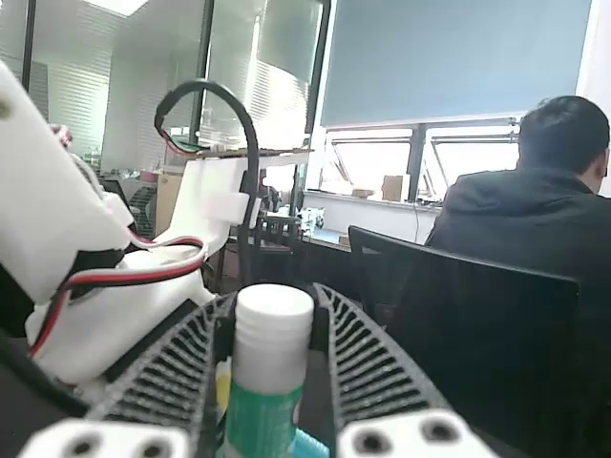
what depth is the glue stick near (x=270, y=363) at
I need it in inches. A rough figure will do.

~5 in

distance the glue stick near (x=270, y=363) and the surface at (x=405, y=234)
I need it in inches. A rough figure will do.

~100 in

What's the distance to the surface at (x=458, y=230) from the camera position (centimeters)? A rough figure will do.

~88 cm

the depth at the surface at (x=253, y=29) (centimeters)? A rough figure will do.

~333 cm

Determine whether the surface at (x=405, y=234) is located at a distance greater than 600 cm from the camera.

no

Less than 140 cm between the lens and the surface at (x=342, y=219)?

no

